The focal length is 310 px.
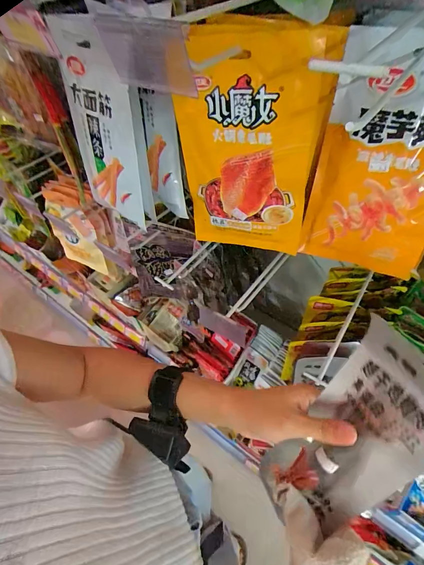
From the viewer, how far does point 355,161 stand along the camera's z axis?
36.8 cm

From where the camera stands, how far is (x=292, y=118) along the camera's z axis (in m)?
0.332

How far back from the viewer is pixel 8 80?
1.907 ft

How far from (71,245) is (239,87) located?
68.8 cm

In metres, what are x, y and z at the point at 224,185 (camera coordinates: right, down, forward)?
(0.016, -0.126, 0.407)

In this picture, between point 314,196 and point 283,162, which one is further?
point 314,196

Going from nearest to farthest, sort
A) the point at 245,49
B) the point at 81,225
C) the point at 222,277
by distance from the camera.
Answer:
the point at 245,49, the point at 222,277, the point at 81,225

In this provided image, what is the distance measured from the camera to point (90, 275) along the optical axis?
96.4cm

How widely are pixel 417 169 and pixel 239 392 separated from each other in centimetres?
30.6

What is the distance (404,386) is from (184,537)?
0.889ft

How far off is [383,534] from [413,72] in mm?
1043

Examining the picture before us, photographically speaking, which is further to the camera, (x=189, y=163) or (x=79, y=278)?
(x=79, y=278)

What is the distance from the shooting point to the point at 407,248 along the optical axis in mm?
390

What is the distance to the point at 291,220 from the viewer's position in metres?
0.419

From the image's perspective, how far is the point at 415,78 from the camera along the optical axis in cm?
30.0

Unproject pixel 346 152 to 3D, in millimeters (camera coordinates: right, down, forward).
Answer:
(157, -151, 366)

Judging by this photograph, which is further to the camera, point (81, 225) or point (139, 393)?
point (81, 225)

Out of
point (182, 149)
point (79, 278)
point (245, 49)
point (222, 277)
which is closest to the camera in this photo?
point (245, 49)

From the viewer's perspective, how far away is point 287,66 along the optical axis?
0.296 metres

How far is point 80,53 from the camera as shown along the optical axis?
35.5 centimetres

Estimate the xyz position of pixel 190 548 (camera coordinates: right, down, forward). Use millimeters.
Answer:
(-22, 274, 324)

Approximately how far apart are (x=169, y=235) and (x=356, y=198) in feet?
1.278

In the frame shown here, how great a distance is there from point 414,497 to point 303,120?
73.0cm
